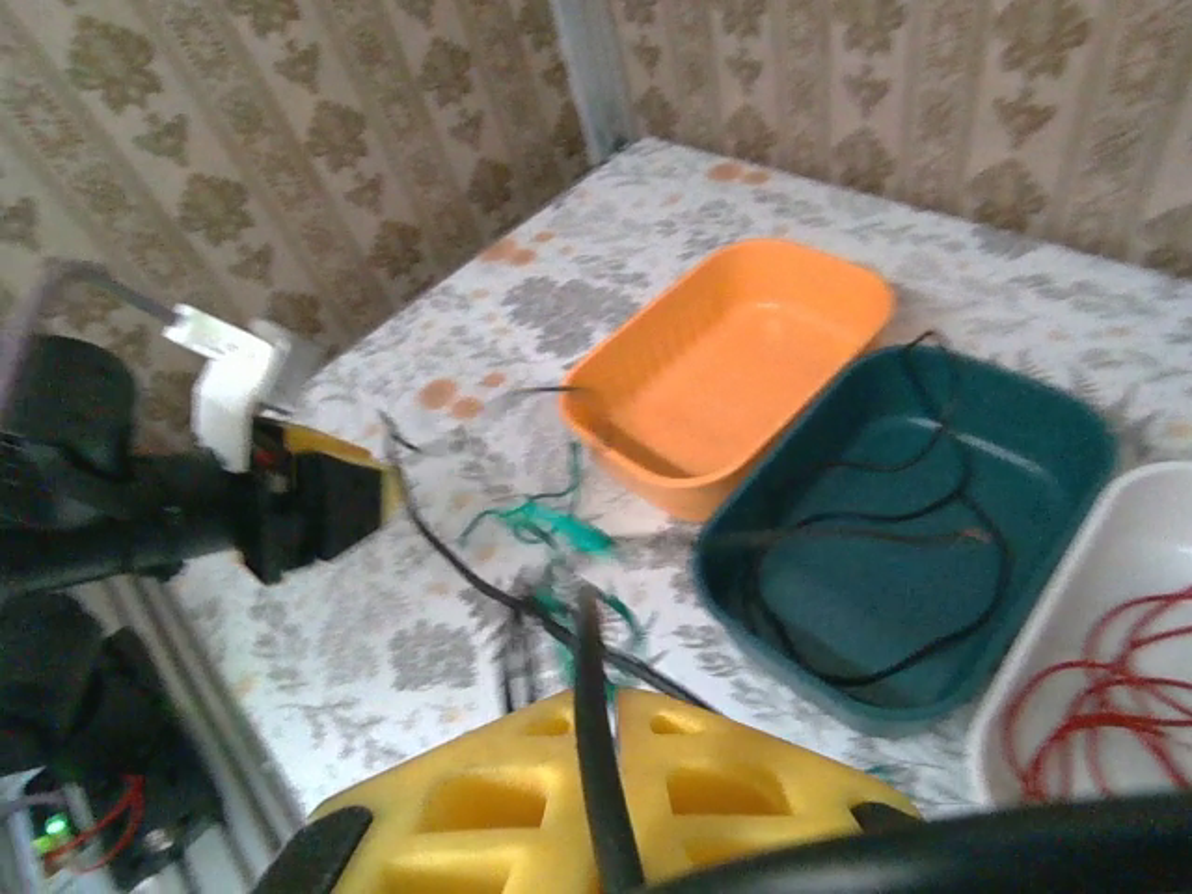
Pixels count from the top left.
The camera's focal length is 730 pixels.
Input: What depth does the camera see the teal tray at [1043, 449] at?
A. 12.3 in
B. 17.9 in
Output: B
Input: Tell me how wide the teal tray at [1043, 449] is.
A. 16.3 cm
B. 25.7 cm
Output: A
